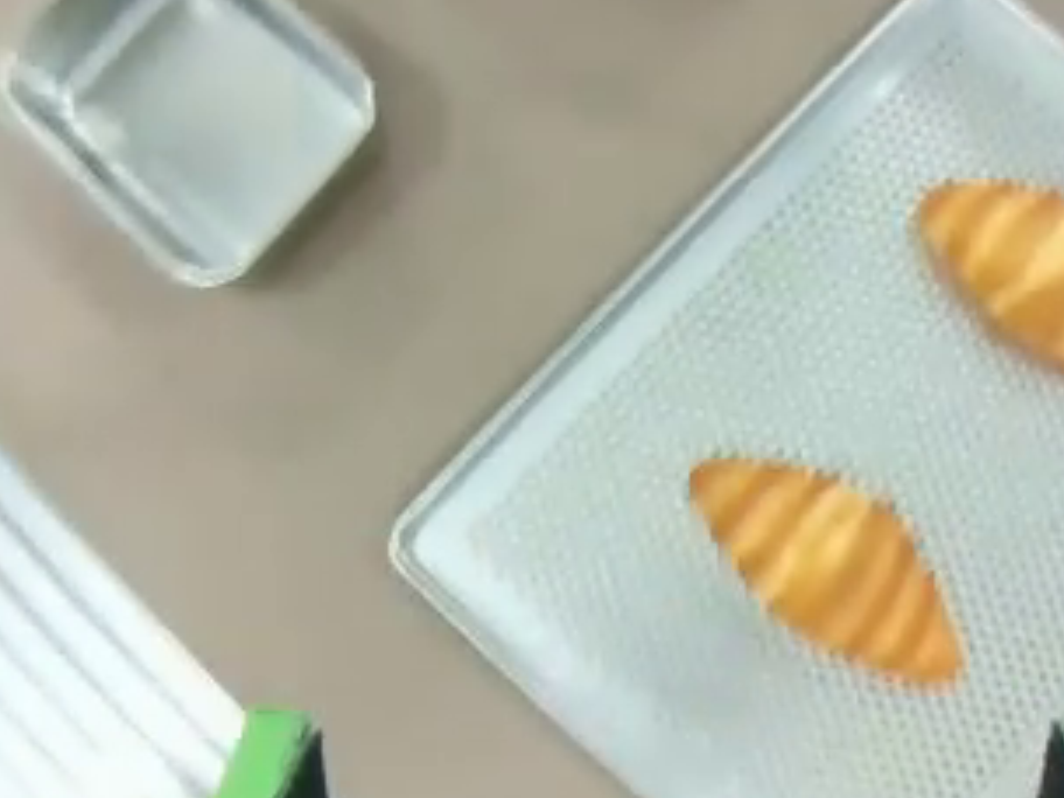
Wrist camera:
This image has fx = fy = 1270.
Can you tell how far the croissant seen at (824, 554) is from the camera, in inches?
20.7in, roughly.

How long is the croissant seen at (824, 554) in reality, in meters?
I'd guess 0.143m.

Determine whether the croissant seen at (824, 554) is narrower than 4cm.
no

